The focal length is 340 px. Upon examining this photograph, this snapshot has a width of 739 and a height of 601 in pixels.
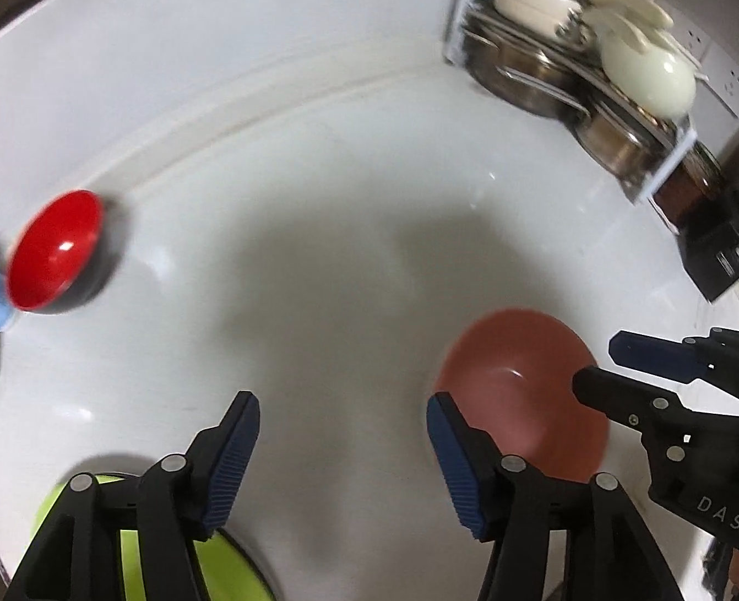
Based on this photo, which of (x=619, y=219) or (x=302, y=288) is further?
(x=619, y=219)

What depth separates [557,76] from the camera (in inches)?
14.35

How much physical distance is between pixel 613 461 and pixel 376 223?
30.7 centimetres

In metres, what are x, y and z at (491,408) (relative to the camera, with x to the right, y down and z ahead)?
(0.082, 0.071, 0.207)

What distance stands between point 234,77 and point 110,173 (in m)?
0.171

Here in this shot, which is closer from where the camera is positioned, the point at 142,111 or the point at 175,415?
the point at 175,415

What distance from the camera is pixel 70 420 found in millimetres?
184

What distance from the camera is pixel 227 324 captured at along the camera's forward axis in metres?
0.240

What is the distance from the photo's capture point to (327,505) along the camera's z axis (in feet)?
0.625

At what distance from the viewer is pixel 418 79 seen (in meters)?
0.439

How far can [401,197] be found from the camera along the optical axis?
0.313 meters

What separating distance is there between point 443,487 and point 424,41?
23.07 inches

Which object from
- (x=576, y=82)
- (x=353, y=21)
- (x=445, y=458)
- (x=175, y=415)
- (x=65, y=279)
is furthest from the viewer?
(x=576, y=82)

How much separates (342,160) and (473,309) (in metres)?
0.199

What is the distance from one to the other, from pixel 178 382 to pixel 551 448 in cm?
26.9

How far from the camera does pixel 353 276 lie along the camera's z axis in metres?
0.268

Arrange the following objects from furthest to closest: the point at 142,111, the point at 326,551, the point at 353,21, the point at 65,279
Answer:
the point at 353,21
the point at 142,111
the point at 65,279
the point at 326,551

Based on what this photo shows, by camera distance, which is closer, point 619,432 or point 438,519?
point 438,519

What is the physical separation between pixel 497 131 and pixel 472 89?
0.120 m

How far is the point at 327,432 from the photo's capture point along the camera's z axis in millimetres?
213

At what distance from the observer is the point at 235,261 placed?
0.868 ft

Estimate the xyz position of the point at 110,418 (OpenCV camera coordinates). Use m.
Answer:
(-0.198, 0.091, 0.193)

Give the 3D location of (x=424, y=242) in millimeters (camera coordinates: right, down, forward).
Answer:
(48, -51, 291)
